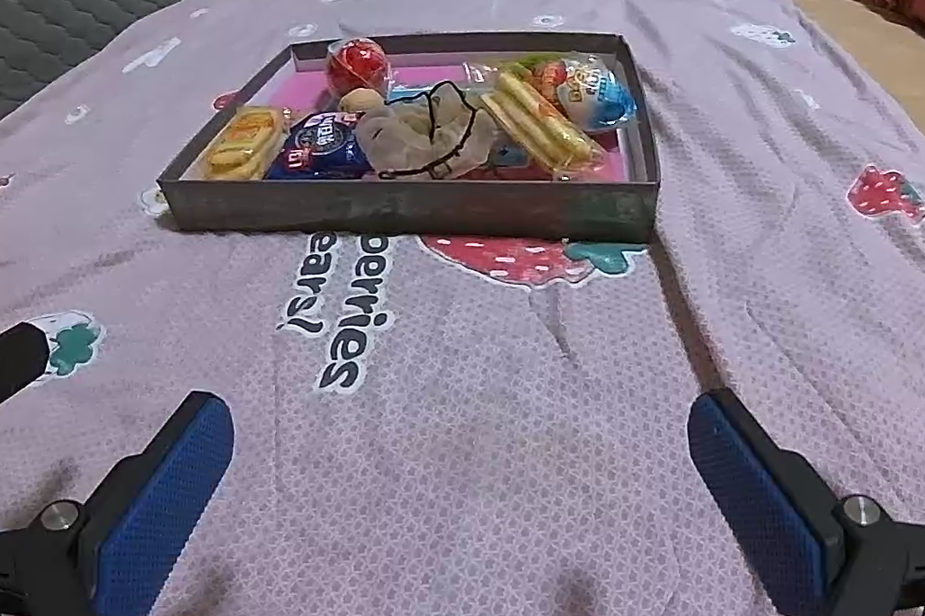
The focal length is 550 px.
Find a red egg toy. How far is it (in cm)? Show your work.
Position in the image: (357, 59)
Edges: (327, 66), (390, 67)
Size in the image = √((390 − 327)² + (67 − 66)²) = 63 px
Real size ≈ 4.9 cm
Distance from the camera = focal length × real size / size in the image = 550 × 4.9 / 63 = 42.8 cm
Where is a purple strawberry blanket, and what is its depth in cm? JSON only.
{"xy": [461, 550], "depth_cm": 15.4}
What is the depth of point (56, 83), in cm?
56.6
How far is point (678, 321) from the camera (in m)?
0.227
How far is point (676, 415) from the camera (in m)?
0.188
